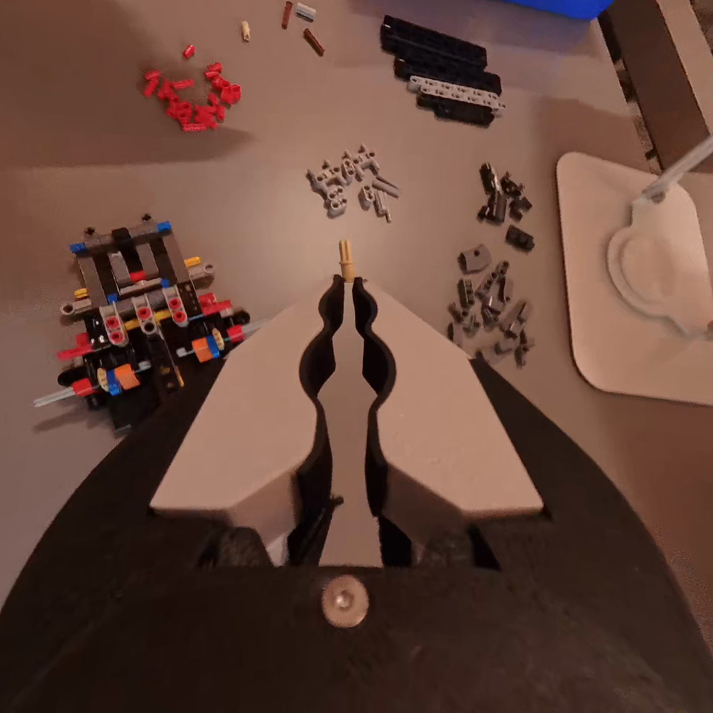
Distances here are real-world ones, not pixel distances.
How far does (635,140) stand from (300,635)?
21.08 inches

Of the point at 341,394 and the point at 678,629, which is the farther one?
the point at 341,394

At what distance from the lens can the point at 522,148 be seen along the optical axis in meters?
0.36

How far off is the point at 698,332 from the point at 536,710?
42.7 centimetres

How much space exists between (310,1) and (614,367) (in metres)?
0.41

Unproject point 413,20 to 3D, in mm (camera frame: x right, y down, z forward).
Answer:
(54, -320, 354)

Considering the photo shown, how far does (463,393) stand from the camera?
8.7 centimetres

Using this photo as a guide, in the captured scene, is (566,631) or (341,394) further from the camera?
(341,394)

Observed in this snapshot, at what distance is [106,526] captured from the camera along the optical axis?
6.3 centimetres

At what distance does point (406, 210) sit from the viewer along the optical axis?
0.31 meters

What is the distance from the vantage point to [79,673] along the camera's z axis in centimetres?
4.6

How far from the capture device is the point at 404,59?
33.3 centimetres

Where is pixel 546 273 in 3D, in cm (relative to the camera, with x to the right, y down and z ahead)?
(16.1, -7.5, 34.1)

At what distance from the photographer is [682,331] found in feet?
1.20

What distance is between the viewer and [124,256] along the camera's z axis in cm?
24.2

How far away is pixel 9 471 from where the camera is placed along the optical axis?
21.3 cm

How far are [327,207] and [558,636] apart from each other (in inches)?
11.30

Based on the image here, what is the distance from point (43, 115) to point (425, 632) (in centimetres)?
34.5

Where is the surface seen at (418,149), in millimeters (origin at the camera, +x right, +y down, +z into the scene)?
(52, -178, 327)

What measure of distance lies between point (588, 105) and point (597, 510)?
0.48m
